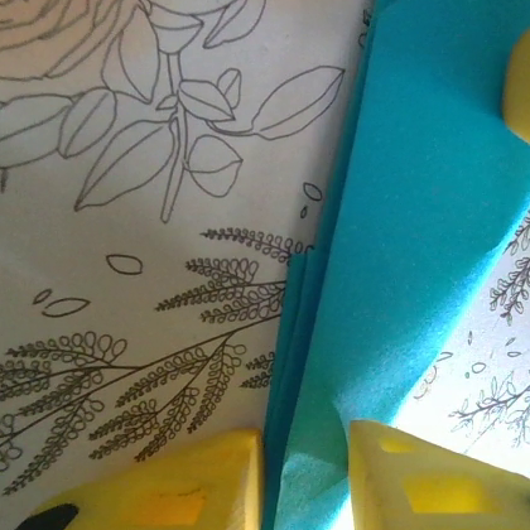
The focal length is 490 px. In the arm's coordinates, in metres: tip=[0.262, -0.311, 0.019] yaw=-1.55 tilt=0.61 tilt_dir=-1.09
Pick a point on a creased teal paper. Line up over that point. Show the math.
Creased teal paper: pixel (439, 184)
Going straight down, the gripper lands at: (299, 442)
Error right in the picture ≈ 0.029 m
Error up in the picture ≈ 0.049 m
Picture right, in the arm's axes = (cos(yaw), sin(yaw)) = (cos(-1.55), sin(-1.55)) = (0.021, -1.000)
Picture up, in the arm's axes = (-sin(yaw), cos(yaw)) = (1.000, 0.021)
Move = error right · picture right + error up · picture up = 0.029 · (0.021, -1.000) + 0.049 · (1.000, 0.021) = (0.050, -0.028) m
New position = tip + move = (0.262, -0.311) + (0.050, -0.028) = (0.312, -0.339) m
Length of the move = √(0.050² + (-0.028)²) = 0.057 m
Lined up already (within 0.02 m)? 0.057 ≥ 0.02, so no
